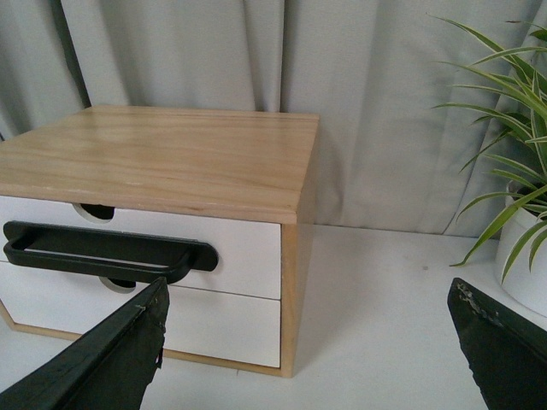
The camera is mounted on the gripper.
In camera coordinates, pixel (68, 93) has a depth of 53.8 cm.
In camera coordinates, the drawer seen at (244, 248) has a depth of 27.6 cm.
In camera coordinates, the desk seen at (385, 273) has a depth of 50.5 cm.
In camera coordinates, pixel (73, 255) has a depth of 29.2 cm.
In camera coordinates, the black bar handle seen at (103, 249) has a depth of 29.1 cm.
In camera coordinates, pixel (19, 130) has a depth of 60.6 cm.
